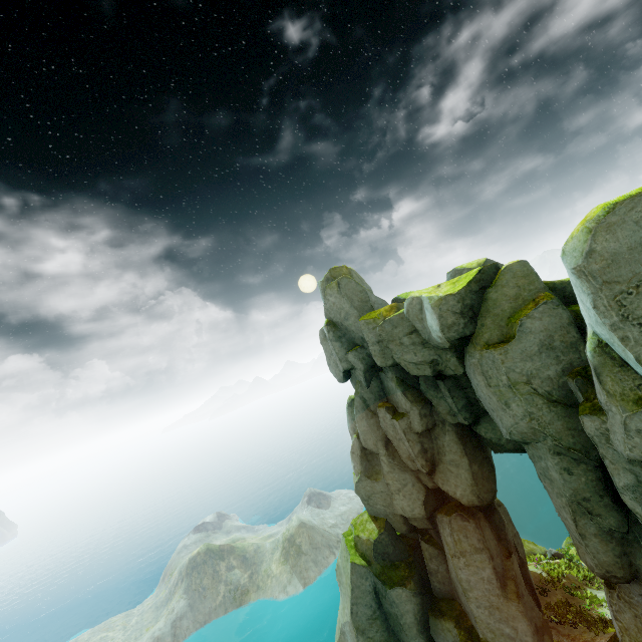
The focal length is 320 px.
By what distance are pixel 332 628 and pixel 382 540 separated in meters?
31.0

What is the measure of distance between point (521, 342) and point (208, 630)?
2130 inches

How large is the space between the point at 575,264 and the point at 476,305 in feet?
12.7

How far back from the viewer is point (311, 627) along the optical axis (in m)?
37.3

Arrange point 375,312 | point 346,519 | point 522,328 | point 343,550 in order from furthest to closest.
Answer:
point 346,519
point 343,550
point 375,312
point 522,328

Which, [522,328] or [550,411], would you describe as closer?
[550,411]

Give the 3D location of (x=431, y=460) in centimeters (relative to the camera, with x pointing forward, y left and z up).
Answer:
(1463, -505, -638)

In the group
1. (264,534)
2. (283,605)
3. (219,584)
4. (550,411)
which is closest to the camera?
(550,411)

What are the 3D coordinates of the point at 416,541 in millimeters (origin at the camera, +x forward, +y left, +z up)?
(18141, -5414, -12443)

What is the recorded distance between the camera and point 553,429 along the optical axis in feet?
27.4

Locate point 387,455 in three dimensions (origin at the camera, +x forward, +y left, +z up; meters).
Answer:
(16.30, -3.39, -6.85)

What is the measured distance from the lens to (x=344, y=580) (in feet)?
55.5

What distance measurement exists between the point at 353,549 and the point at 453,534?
216 inches

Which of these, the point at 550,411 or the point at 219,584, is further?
the point at 219,584

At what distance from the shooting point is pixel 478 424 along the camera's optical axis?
12.5 m

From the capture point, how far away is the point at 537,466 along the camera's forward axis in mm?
9914

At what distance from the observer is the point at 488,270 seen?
35.3 feet

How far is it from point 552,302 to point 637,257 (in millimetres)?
3376

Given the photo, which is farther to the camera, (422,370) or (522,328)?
(422,370)

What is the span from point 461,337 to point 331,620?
4450cm

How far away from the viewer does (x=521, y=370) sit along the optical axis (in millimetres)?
8938

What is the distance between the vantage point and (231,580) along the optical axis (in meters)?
44.9

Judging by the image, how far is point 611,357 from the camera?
6609 millimetres
